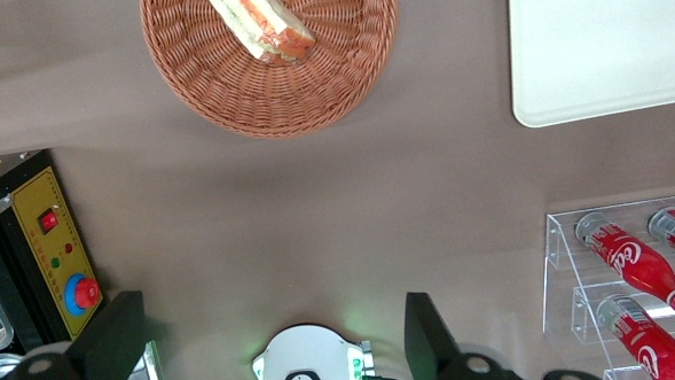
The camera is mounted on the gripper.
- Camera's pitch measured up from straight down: 26 degrees
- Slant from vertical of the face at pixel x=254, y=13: 48 degrees
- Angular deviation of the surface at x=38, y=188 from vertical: 3 degrees
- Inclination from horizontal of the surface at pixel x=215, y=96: 57 degrees
